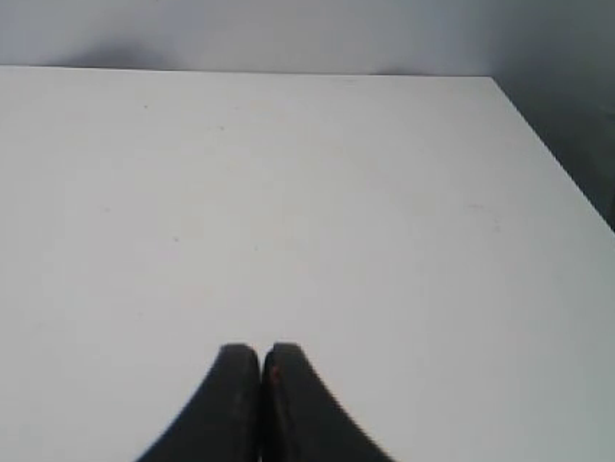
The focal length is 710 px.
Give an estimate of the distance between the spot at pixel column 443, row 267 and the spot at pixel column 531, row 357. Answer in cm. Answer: Roughly 8.4 centimeters.
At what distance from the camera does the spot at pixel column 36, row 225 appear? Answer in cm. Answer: That's 45.6 centimeters.
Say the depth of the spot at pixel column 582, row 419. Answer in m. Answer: Looks like 0.355 meters.
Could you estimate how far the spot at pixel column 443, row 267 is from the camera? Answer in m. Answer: It's roughly 0.452 meters from the lens.
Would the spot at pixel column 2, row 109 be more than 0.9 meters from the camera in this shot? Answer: no
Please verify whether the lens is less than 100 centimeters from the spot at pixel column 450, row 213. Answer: yes
